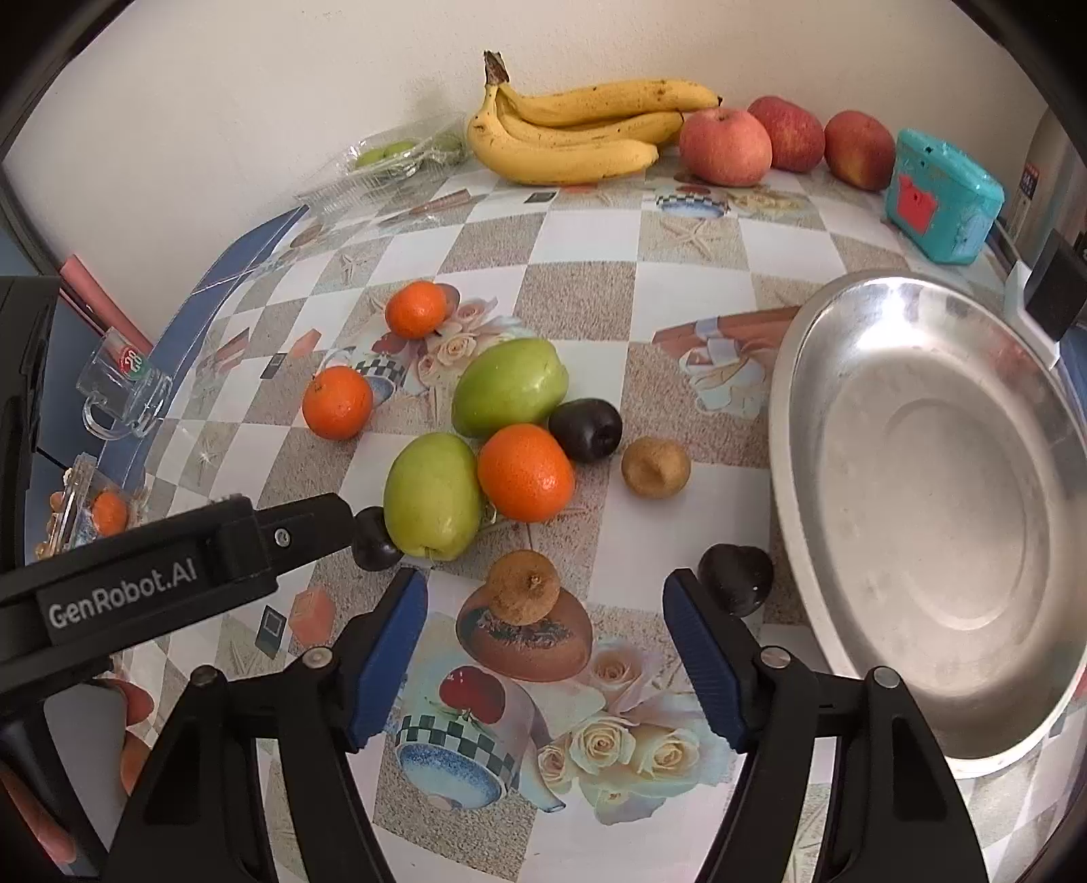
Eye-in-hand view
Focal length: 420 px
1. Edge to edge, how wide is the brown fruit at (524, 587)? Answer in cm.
approx. 2.5 cm
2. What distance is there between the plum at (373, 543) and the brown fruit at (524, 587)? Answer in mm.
approx. 68 mm
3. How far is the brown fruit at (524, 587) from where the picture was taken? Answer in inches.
approx. 5.3 in
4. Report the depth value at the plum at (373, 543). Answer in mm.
approx. 158 mm
